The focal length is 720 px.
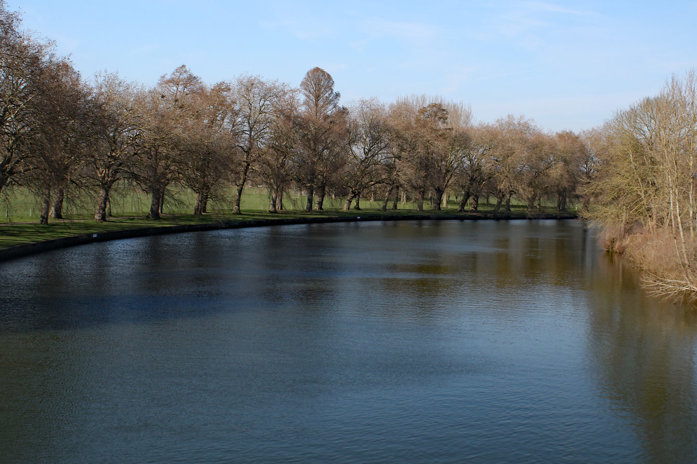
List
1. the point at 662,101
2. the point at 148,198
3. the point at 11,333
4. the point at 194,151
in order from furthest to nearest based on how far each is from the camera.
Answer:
1. the point at 148,198
2. the point at 194,151
3. the point at 662,101
4. the point at 11,333

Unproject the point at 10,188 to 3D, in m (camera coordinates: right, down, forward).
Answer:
(-17.61, -2.31, 39.22)

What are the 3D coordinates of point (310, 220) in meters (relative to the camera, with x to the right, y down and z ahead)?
(-3.40, -1.09, 65.79)

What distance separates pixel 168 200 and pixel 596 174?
31474mm

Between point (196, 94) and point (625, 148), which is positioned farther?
point (196, 94)

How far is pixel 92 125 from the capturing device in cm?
4035

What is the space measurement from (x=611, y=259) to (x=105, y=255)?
2682cm

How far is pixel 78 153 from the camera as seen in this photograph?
1557 inches

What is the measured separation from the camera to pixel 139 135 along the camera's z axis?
4837 cm

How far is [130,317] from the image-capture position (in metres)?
20.2

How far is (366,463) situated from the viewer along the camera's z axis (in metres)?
10.3

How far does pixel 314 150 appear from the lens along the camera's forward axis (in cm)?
6826

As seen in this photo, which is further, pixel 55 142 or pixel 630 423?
pixel 55 142

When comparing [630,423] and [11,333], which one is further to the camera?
[11,333]

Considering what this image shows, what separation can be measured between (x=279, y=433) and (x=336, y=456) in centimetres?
121

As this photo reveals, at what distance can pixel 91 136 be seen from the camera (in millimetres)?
40468

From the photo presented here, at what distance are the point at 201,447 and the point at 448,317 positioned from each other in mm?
11668

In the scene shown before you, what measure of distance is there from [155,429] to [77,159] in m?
31.5

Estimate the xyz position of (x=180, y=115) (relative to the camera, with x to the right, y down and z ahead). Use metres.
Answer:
(-12.16, -8.49, 53.43)

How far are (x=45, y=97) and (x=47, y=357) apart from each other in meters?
22.3

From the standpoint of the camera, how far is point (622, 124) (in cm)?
4216

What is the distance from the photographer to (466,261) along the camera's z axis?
37.0 meters

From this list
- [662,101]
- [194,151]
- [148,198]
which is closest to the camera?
[662,101]
